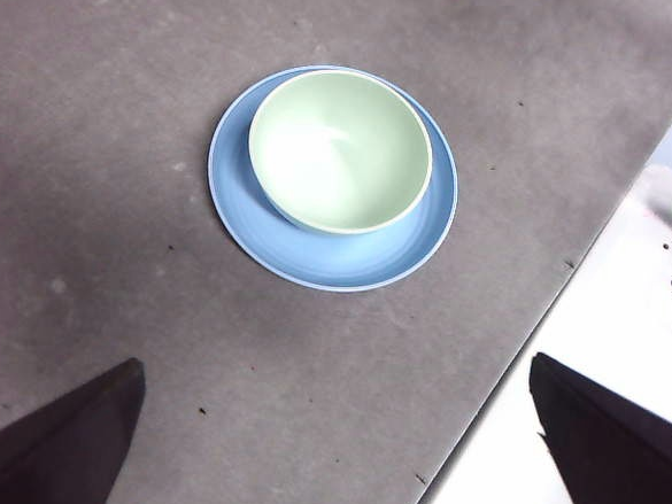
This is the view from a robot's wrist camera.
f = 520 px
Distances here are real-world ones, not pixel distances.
d(the point at (636, 347), the point at (415, 129)) ... 0.257 m
measured distance the point at (350, 64) to the point at (175, 129) ... 0.173 m
the point at (157, 402) z distance from camera ... 0.358 m
the point at (636, 347) depth estimate ... 0.432 m
farther target (the point at (263, 406), the point at (350, 64)) ... The point at (350, 64)
